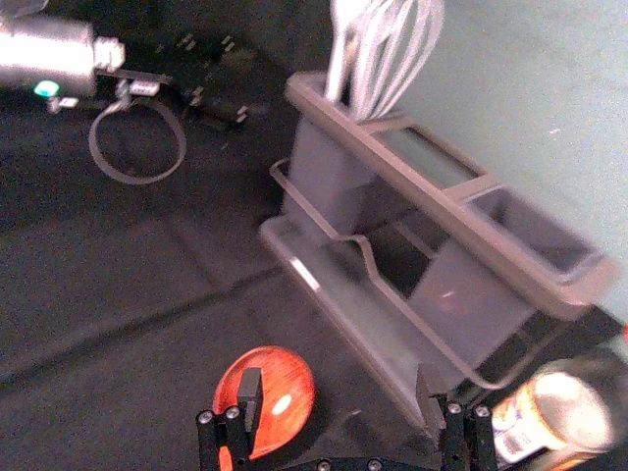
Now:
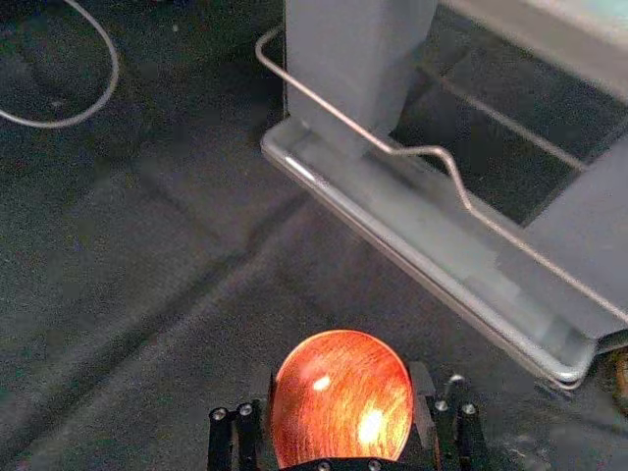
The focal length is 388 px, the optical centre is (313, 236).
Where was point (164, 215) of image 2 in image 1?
[180, 255]
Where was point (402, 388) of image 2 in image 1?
[305, 365]
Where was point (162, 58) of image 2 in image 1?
[210, 161]
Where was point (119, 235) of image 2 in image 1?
[145, 261]
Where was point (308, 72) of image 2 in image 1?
[300, 186]
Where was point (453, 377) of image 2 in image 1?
[353, 412]
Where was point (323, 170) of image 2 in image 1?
[296, 251]
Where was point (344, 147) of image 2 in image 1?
[313, 237]
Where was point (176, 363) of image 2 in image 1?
[157, 351]
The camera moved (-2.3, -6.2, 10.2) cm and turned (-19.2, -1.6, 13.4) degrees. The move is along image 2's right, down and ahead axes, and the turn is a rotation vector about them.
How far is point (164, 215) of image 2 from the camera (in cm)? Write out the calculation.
In image 1: (180, 255)
Lens distortion: small
With the camera's turn undone = (180, 255) rotated by (19.2, 1.6, -13.4) degrees = (181, 154)
Shift in y = 154 - 215 = -61 px
Pixels from centre = 154 - 236 = -82 px
Depth = (focal length * move down - pixels from centre * move ahead) / shift = (388 * (-6.2) - (-82) * 10.2) / (-61) = (-2405.6 - (-836.4)) / (-61) = -1569.2 / (-61) = 25.7 cm
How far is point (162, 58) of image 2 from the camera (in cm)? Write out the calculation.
In image 1: (210, 161)
Lens distortion: small
With the camera's turn undone = (210, 161) rotated by (19.2, 1.6, -13.4) degrees = (177, 43)
Shift in x = 177 - 162 = 15 px
Pixels from centre = 177 - 313 = -136 px
Depth = (focal length * move right - pixels from centre * move ahead) / shift = (388 * (-2.3) - (-136) * 10.2) / 15 = (-892.4 - (-1387.2)) / 15 = 494.8 / 15 = 33.0 cm
